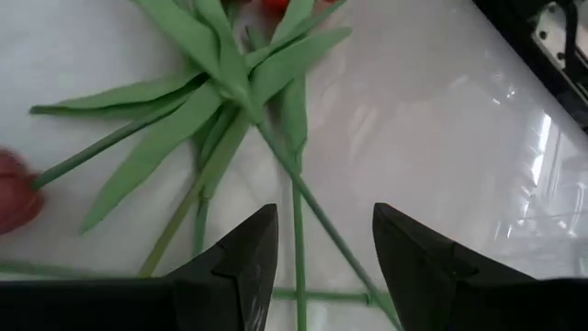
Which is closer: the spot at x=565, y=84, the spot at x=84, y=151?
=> the spot at x=84, y=151
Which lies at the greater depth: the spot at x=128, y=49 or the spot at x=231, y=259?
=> the spot at x=128, y=49
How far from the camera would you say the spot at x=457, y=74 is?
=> ~0.274 m
